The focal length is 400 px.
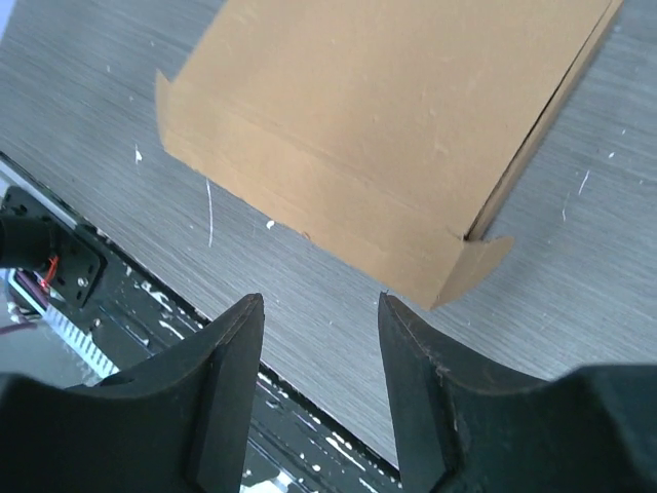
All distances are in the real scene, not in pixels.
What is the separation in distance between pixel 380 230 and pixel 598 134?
179 millimetres

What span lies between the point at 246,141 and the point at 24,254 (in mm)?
324

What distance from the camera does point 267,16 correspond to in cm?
30.4

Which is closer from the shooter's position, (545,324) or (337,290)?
(545,324)

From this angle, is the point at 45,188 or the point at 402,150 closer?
the point at 402,150

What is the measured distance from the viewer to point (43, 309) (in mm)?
499

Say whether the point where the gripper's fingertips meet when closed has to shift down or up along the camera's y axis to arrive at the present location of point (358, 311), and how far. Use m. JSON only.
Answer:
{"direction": "down", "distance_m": 0.034}

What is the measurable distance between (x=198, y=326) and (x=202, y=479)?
35.0 cm

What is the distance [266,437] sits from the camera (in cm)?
37.5

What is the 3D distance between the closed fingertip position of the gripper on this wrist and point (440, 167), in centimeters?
13.8

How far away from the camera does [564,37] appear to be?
23.9cm

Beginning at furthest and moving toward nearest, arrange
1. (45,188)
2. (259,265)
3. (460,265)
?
(45,188), (259,265), (460,265)

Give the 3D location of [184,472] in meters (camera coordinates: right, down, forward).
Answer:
(-0.024, 0.039, 0.070)

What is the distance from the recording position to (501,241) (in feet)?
1.007

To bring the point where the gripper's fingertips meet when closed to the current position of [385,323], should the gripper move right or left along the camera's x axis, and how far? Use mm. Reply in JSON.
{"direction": "right", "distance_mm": 22}

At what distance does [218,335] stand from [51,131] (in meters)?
0.546

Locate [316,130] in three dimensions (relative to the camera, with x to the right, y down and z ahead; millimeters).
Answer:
(-4, -82, 273)

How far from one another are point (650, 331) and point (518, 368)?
0.288ft

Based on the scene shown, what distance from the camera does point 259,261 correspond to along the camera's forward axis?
387mm

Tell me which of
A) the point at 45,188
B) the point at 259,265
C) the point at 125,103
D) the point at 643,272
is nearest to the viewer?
the point at 643,272

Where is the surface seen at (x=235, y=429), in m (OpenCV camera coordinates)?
(-0.022, 0.046, 0.103)

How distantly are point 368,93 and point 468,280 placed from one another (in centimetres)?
13.9

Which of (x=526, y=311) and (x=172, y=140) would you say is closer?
(x=526, y=311)

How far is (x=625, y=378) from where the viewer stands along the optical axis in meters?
0.033

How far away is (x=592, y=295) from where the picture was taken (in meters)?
0.284

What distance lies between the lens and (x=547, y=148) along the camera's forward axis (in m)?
0.299

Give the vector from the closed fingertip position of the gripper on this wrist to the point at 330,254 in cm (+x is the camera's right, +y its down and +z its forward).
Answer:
(0.8, -1.5, 21.2)
